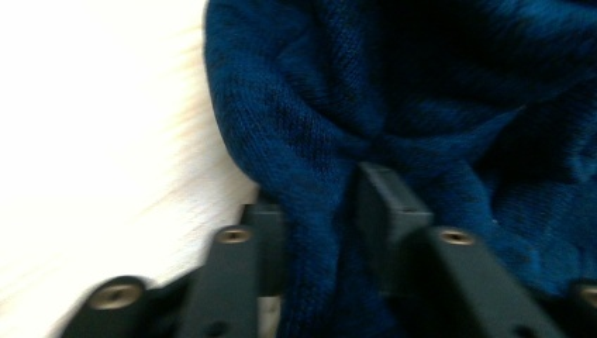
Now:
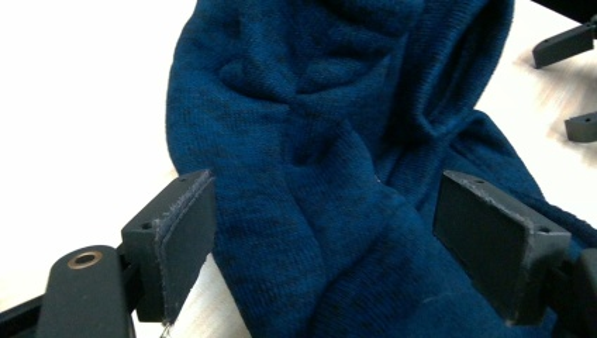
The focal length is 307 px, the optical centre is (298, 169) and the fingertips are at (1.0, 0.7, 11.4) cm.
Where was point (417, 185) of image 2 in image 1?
[538, 228]
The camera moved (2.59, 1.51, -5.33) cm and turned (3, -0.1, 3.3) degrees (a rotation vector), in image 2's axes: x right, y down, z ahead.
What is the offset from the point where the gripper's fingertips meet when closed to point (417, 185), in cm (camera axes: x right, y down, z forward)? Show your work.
Match in image 1: (538, 228)
Lens distortion: small
Corrected for the turn = (538, 228) rotated by (-3, 0.1, -3.3) degrees = (545, 231)
Disparity in x = 545 - 417 = 128 px
Pixels from centre = 545 - 298 = 247 px
Depth = (focal length · move right - pixels from centre · move ahead) / disparity = (307 · 2.59 - 247 · (-5.33)) / 128 = (795.13 - (-1316.51)) / 128 = 2111.64 / 128 = 16.5 cm
Right of the camera = (x - centre x) · depth / focal length = (417 - 298) · 16.5 / 307 = 6.4 cm
Down from the camera = (y - centre y) · depth / focal length = (185 - 169) · 16.5 / 307 = 0.9 cm
From the fingertips = (right, down, depth) - fingertips = (6.4, 0.9, 16.5) - (1.0, 0.7, 11.4) = (5.4, 0.2, 5.1) cm
Between the fingers? no
